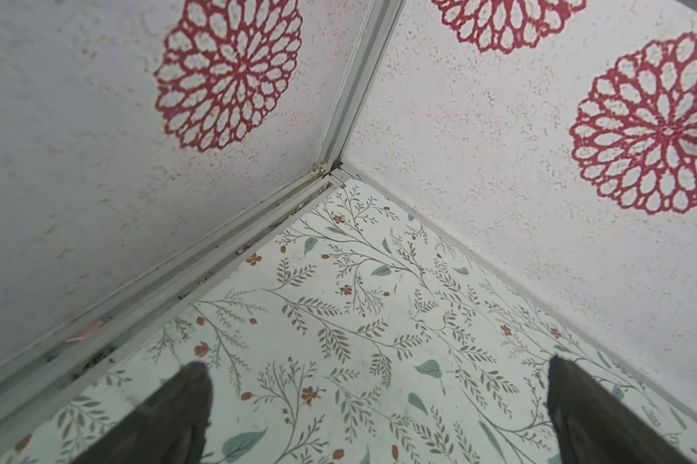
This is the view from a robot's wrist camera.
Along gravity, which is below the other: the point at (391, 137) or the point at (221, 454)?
The point at (221, 454).
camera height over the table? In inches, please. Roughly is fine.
12 inches.
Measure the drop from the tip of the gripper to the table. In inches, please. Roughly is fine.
9 inches.
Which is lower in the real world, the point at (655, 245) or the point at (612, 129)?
The point at (655, 245).
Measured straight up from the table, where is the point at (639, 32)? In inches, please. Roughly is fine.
13 inches.
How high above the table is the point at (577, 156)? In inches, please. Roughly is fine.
8 inches.
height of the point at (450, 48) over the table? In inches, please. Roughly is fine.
9 inches.
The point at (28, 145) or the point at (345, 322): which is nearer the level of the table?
The point at (345, 322).
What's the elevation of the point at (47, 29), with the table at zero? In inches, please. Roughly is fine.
8 inches.
